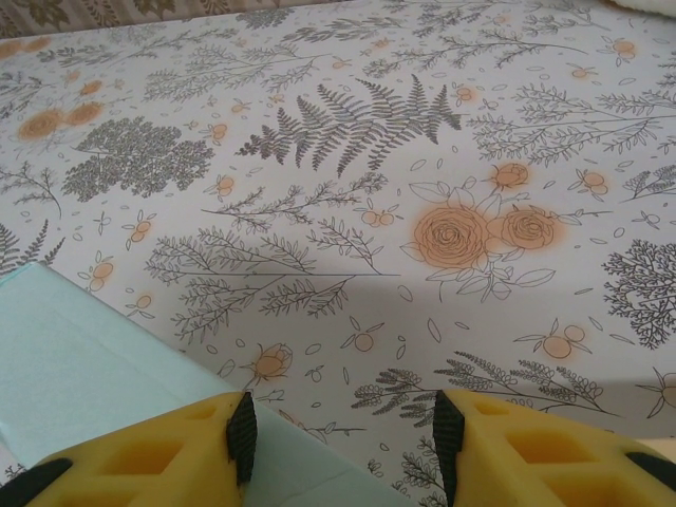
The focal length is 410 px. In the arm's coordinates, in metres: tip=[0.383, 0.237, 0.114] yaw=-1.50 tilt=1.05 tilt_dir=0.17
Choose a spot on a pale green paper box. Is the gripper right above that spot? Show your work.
Pale green paper box: pixel (82, 374)
Spot straight below the gripper: (386, 468)
Gap right in the picture ~ -0.073 m
Gap up in the picture ~ 0.013 m
Picture right, in the arm's axes = (cos(yaw), sin(yaw)) = (cos(-1.50), sin(-1.50)) = (0.071, -0.997)
Picture up, in the arm's axes = (-sin(yaw), cos(yaw)) = (0.997, 0.071)
Move = gap right * picture right + gap up * picture up = -0.073 * (0.071, -0.997) + 0.013 * (0.997, 0.071) = (0.008, 0.074) m
Goal = tip + move = (0.383, 0.237) + (0.008, 0.074) = (0.391, 0.311) m
Distance to move = sqrt(0.008**2 + 0.074**2) = 0.074 m
Lined up (within 0.02 m)? 0.074 >= 0.02, so no
